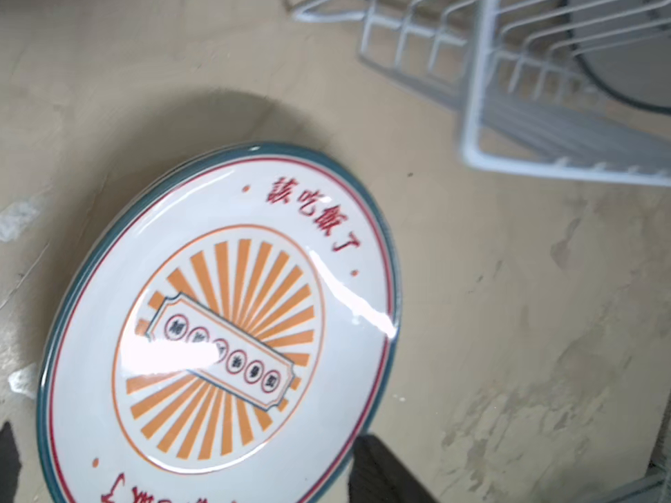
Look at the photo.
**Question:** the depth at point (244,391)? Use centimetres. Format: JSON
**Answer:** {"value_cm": 25.2}

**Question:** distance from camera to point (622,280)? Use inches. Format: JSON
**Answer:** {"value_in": 21.7}

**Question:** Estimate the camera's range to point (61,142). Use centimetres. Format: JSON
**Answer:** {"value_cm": 16.4}

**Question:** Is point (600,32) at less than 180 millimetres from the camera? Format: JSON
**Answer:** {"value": false}

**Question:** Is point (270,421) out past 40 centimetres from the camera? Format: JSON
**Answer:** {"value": false}

